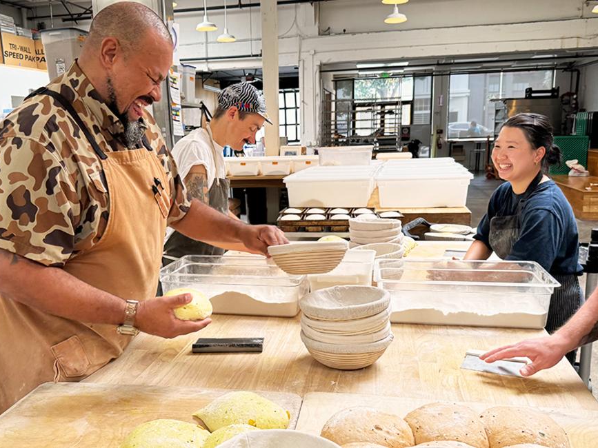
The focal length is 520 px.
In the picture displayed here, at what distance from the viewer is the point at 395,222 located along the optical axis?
7.87 ft

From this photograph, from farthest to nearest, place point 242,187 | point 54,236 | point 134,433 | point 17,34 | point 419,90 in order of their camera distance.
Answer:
1. point 419,90
2. point 17,34
3. point 242,187
4. point 54,236
5. point 134,433

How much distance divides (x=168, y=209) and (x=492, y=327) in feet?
3.64

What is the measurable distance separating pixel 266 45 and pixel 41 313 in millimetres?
7298

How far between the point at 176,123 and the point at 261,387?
107 inches

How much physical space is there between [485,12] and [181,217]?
11825 mm

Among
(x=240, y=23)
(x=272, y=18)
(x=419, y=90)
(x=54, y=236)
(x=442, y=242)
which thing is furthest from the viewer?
(x=419, y=90)

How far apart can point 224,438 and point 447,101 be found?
60.3 feet

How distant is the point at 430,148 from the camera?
1769cm

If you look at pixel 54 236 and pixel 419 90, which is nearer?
pixel 54 236

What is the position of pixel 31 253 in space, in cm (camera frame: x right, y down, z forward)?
(-64, 7, 119)

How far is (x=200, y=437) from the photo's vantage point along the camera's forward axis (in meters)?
0.97

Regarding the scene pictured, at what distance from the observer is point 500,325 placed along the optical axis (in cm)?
172

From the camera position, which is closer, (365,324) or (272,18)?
(365,324)

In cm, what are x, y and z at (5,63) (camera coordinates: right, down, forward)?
(-587, -323, 1001)

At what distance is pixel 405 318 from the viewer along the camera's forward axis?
5.72ft

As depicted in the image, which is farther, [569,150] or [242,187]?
[569,150]

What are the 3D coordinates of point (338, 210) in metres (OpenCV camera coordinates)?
(0.28, -0.10, 3.89)

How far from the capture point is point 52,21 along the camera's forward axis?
12.2 metres

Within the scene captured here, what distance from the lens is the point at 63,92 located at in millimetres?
1393

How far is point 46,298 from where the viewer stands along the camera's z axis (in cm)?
122

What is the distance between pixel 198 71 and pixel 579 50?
9638 millimetres

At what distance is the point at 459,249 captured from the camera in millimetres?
2925
